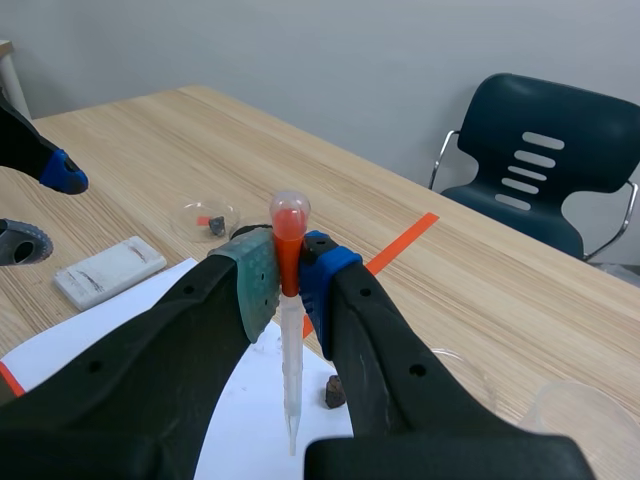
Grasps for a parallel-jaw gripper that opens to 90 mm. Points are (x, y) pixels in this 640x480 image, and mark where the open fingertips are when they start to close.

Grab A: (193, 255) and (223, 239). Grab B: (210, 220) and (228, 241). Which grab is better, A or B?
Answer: B

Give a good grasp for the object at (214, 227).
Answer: [[203, 235], [232, 226]]

